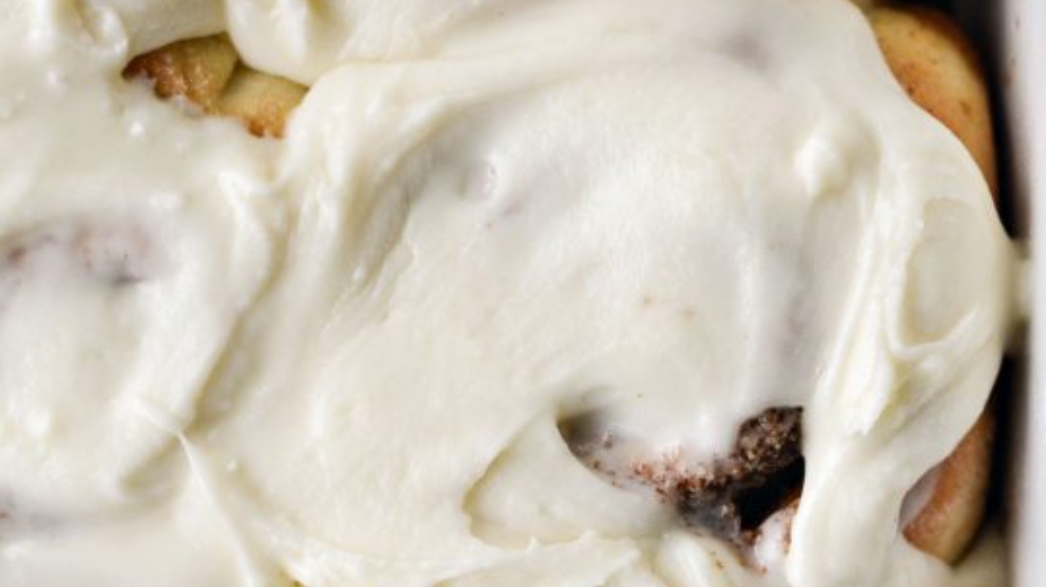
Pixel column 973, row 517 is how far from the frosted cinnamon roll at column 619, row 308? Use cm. 4.8 centimetres
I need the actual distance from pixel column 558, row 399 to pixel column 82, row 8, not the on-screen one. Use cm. 6.7 centimetres
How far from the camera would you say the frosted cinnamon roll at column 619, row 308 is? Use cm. 34.8 centimetres
